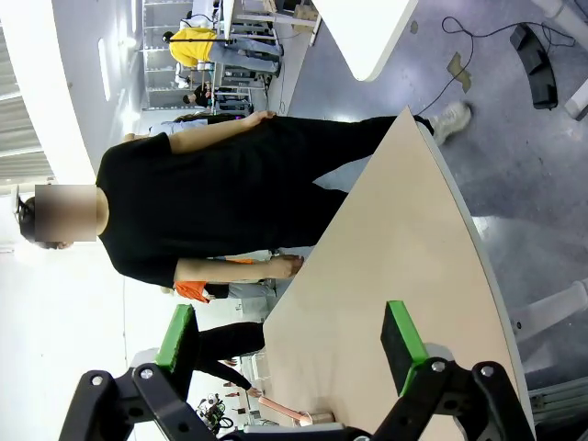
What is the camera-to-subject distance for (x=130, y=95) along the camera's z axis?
499.5cm

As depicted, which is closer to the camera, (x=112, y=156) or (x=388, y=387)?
(x=388, y=387)

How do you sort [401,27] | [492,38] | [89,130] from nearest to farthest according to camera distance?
[401,27], [492,38], [89,130]

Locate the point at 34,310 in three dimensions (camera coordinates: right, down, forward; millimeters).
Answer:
(-4449, 1451, 4316)

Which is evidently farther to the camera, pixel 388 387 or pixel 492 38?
pixel 492 38

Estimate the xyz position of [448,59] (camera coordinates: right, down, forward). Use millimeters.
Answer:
(756, -820, 1376)

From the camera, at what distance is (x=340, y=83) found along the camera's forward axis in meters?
2.533

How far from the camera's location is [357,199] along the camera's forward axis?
0.549m

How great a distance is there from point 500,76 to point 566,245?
0.733 m

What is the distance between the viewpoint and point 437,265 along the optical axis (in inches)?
14.22

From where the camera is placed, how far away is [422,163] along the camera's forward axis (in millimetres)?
383

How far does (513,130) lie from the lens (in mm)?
1095

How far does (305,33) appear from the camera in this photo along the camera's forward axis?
3.152 m

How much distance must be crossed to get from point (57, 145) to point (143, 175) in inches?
162.89

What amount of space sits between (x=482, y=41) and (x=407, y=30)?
614 mm

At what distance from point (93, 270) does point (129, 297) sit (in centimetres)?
80.8

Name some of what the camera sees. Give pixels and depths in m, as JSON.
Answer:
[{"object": "table", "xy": [394, 238], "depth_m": 0.447}]

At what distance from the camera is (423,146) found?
0.380m
